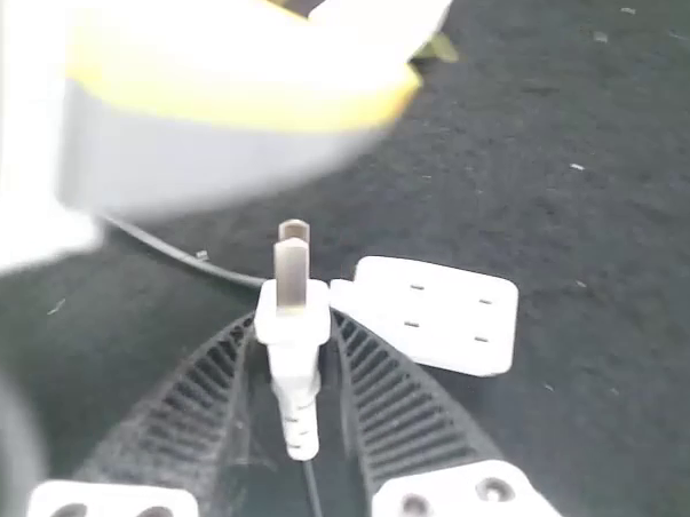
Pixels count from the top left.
1. Camera distance of the spot at column 246, row 280? Answer in cm. Roughly is fine.
17 cm.
2. Length of the straight line joining the spot at column 220, row 475 and the spot at column 406, row 434? Answer in cm. Roughly is fine.
3 cm.
3. Tell me the distance from the camera to the spot at column 151, row 206. Answer in cm. Roughly is fine.
17 cm.
